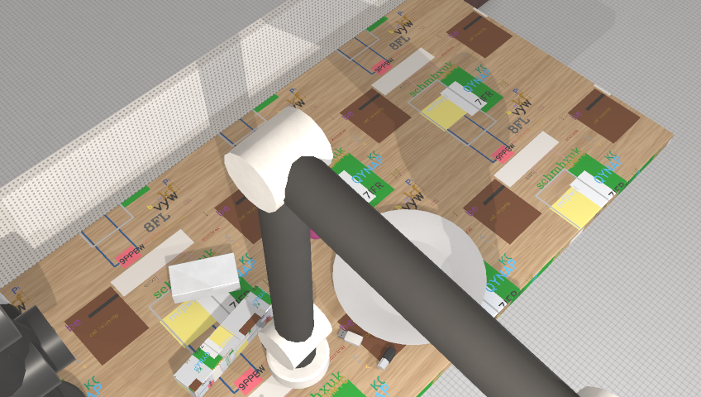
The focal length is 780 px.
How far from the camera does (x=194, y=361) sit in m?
1.182

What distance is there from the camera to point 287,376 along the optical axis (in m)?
1.170

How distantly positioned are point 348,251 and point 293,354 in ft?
1.360

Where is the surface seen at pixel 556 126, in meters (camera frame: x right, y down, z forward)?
(0.392, -0.136, 1.487)

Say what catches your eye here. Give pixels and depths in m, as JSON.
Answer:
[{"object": "plug", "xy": [387, 357], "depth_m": 1.209}, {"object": "box", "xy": [225, 343], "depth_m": 1.198}]

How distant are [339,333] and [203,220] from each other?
0.323 m

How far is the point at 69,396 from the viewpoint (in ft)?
3.782

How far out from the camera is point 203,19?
2.683 m

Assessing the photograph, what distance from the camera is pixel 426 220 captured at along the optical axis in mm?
1351

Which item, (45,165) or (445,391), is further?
(445,391)

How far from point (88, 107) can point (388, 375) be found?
64.17 inches

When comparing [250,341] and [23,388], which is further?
[250,341]

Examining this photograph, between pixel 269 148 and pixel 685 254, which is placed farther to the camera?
pixel 685 254

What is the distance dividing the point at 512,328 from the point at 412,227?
31.87 inches

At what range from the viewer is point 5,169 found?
2323 millimetres

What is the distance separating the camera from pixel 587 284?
2107 millimetres

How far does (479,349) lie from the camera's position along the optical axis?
68.4 centimetres

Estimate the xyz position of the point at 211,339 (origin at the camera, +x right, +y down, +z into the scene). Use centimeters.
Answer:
(-21.4, 21.7, 120.2)
